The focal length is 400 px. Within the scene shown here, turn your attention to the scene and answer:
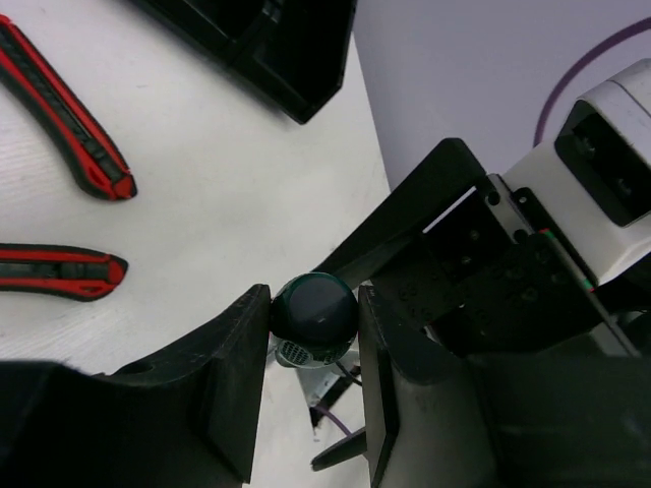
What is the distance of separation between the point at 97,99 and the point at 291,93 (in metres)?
0.20

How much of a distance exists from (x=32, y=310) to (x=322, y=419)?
370 mm

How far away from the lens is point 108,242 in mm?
321

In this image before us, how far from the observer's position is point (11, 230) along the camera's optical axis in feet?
0.89

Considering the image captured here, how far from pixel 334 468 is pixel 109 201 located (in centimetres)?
44.4

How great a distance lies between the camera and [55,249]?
0.910ft

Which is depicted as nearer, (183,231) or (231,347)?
(231,347)

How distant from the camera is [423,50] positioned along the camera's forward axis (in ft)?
2.06

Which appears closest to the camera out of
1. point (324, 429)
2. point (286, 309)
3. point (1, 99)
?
point (286, 309)

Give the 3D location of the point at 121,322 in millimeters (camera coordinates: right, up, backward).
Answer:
(-171, -61, -327)

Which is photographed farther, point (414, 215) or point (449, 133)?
point (449, 133)

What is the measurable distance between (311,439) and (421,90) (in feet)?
1.82

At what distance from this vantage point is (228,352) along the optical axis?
0.275ft

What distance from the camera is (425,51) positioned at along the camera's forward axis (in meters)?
0.63

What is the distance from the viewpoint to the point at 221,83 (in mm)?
418

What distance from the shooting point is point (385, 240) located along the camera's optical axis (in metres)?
0.17

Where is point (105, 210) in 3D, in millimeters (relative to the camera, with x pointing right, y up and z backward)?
(-181, 31, -320)
